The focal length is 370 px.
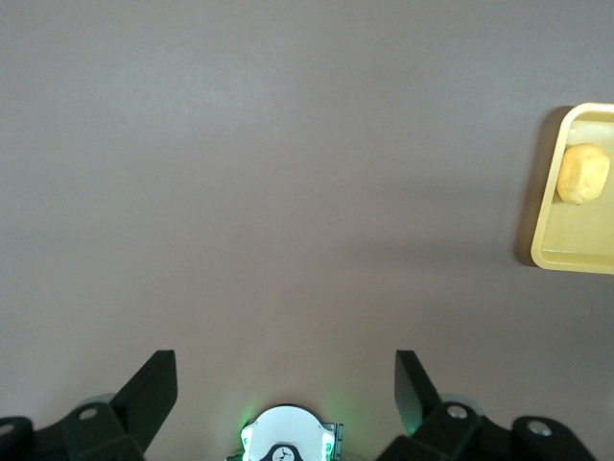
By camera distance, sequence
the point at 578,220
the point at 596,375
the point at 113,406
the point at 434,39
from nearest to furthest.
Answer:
the point at 113,406, the point at 434,39, the point at 578,220, the point at 596,375

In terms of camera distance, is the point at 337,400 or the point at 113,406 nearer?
the point at 113,406

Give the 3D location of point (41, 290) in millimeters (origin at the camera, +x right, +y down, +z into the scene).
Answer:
(-499, 104, 685)

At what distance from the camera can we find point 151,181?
624 mm

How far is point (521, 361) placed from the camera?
672 millimetres

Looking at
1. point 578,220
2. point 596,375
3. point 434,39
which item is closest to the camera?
point 434,39

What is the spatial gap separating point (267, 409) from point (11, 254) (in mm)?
554

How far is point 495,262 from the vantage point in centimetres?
63.0

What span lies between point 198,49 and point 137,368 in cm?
58.8

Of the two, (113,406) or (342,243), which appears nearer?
(113,406)

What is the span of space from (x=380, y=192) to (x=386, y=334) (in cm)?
25.9

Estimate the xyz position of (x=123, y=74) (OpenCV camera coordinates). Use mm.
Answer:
(-294, -252, 582)

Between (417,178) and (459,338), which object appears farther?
(459,338)

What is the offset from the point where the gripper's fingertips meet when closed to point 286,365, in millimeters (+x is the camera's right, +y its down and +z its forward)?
(-34, 184, 535)

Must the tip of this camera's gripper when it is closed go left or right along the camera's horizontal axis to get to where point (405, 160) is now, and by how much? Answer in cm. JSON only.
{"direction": "right", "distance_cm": 16.4}

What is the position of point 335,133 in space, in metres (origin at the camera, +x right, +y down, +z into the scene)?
(0.040, -0.162, 0.593)

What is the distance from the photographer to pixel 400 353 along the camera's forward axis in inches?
5.76

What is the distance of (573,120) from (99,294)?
843 millimetres

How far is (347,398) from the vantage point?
711 mm

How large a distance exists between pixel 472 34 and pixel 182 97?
1.483 ft

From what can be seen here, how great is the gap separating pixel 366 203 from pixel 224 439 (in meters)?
0.554

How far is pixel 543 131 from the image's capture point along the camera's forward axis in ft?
1.887

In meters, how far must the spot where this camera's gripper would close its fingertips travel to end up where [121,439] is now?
0.085

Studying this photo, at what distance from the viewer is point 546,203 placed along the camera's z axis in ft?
1.923

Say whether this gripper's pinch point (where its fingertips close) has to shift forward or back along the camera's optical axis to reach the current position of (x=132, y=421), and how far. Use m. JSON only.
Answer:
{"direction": "back", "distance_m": 0.049}

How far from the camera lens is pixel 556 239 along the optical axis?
614mm

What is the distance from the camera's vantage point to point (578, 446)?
3.57 inches
